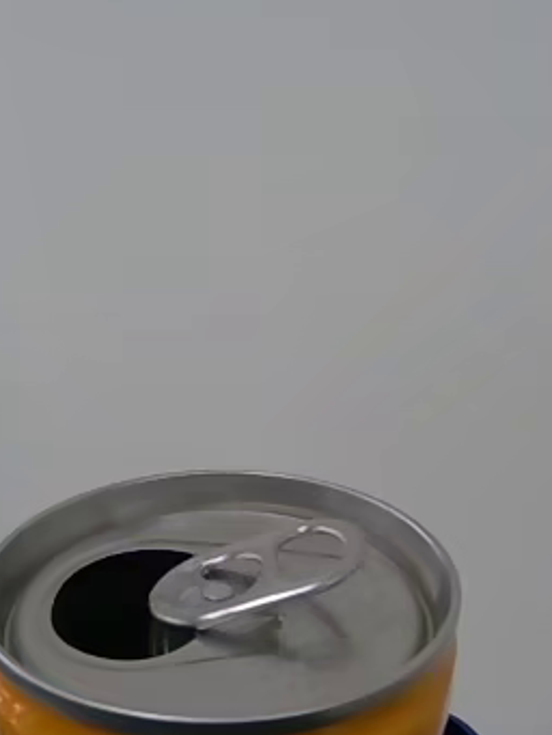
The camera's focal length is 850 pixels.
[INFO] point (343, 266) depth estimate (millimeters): 316
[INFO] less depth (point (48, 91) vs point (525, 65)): point (525, 65)
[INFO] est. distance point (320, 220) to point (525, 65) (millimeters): 85
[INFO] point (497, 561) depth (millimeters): 295
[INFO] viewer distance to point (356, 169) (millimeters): 311
